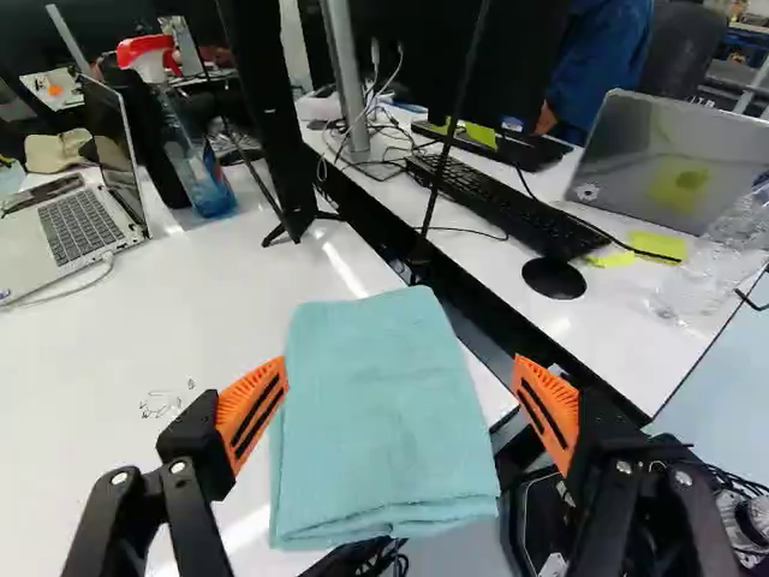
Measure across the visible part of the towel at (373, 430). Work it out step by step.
True size ≈ 24.4 cm
Edges: (358, 299), (386, 534)
Apparent size = sqrt((386 - 358)^2 + (534 - 299)^2) = 237 px
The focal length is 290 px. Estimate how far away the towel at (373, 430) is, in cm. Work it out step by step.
Depth = focal length * true size / apparent size = 290 * 24.4 / 237 = 29.9 cm
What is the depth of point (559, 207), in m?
0.56
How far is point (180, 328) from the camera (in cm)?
37.5
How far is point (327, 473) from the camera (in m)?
0.25
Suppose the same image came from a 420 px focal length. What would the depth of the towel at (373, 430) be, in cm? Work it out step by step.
Depth = focal length * true size / apparent size = 420 * 24.4 / 237 = 43.2 cm
